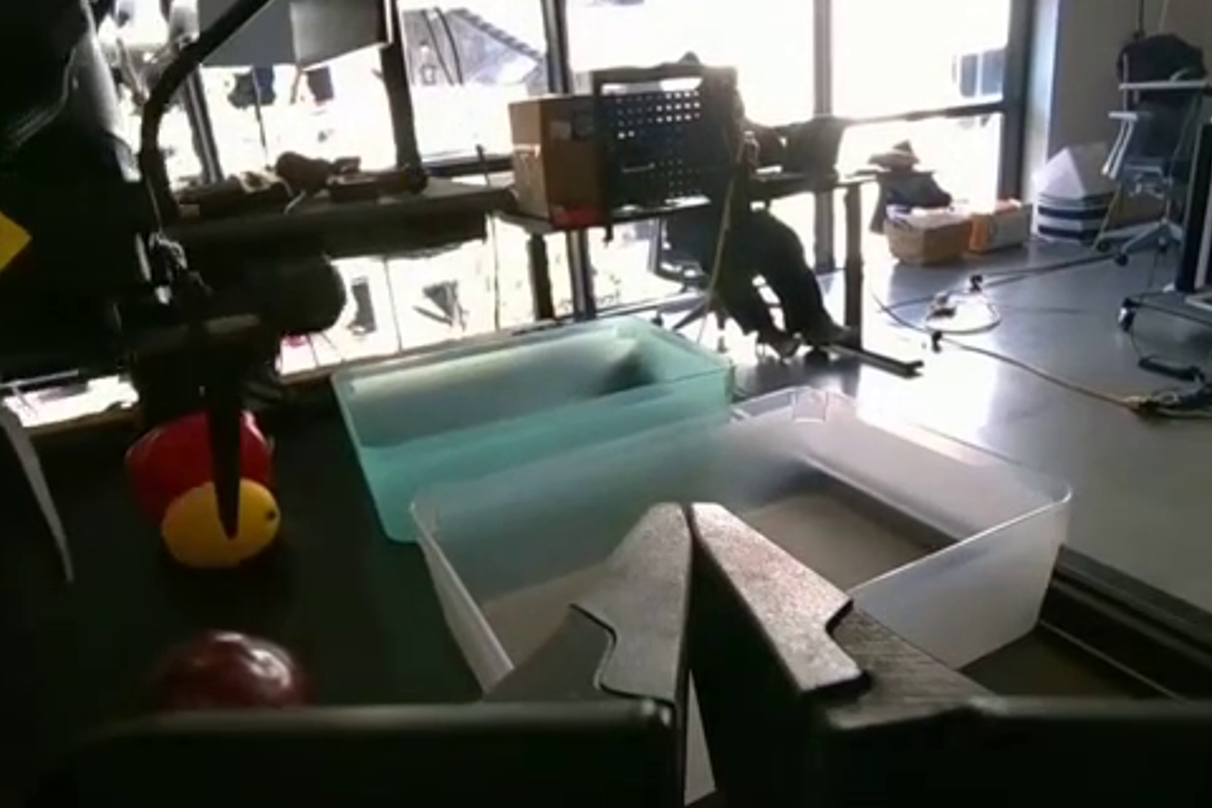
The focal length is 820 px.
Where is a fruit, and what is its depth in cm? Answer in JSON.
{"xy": [231, 670], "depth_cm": 29.2}
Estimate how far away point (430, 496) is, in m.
0.398
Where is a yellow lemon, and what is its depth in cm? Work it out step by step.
Position in the image: (203, 546)
Edge pixels: (162, 529), (278, 520)
Span in pixels = √((278 - 162)² + (529 - 520)²) = 116 px
Actual span ≈ 6.6 cm
Depth = focal length × actual span / span in pixels = 820 × 6.6 / 116 = 46.7 cm
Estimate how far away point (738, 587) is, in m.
0.079
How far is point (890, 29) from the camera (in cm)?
468.0
